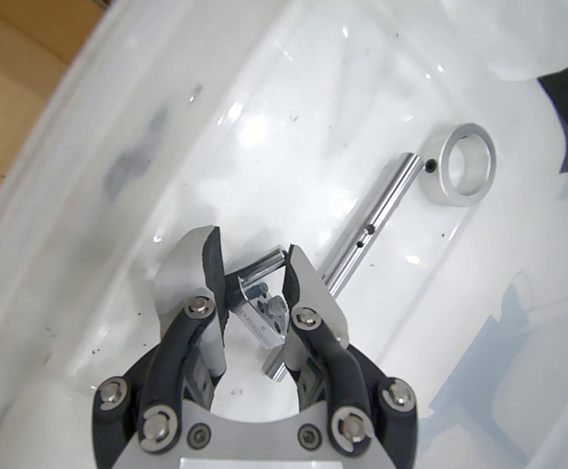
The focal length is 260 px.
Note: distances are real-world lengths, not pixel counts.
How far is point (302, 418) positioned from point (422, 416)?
221 millimetres

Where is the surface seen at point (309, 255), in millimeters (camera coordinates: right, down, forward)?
(14, 12, 152)

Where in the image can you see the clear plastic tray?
[297,97]

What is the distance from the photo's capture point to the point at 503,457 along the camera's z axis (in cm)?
28.3

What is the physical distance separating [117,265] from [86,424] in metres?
0.088

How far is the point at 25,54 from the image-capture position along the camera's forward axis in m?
0.094

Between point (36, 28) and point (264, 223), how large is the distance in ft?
0.402

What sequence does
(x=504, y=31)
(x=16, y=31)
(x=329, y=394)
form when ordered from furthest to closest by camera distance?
1. (x=504, y=31)
2. (x=16, y=31)
3. (x=329, y=394)

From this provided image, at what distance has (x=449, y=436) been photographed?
23.7 cm

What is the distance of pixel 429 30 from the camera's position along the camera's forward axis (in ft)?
0.538

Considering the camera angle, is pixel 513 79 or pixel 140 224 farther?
pixel 513 79

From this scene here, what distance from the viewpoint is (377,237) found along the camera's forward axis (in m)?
0.169

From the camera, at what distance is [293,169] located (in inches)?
5.60

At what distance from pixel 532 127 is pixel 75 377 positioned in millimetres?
344

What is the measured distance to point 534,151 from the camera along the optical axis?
21.5cm

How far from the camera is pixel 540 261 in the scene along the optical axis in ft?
0.803

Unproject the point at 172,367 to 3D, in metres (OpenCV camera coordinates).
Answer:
(-0.030, 0.036, 0.066)

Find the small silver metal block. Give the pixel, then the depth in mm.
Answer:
(265,298), 132 mm

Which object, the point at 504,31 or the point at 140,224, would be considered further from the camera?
the point at 504,31
